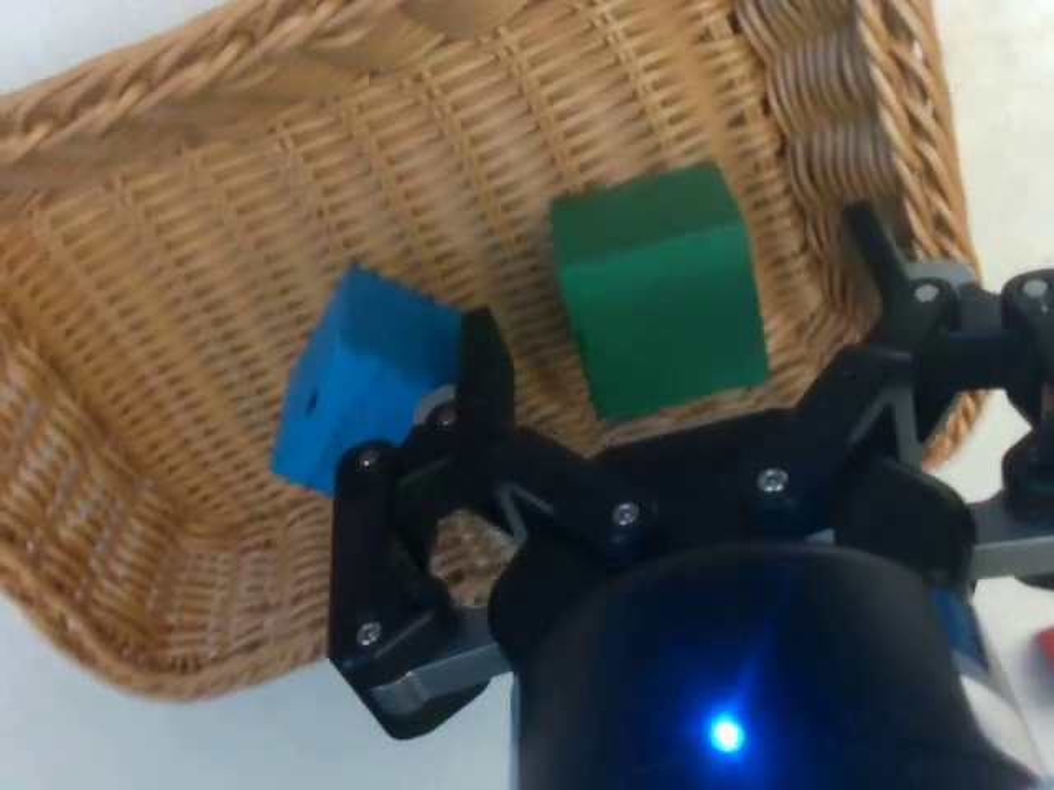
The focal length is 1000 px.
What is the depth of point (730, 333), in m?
0.267
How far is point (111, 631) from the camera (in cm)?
33.2
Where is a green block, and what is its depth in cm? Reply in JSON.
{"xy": [659, 288], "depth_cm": 26.0}
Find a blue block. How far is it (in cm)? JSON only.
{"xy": [359, 379], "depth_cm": 27.3}
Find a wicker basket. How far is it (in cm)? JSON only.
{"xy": [150, 216], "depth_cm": 30.4}
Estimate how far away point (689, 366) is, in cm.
27.2
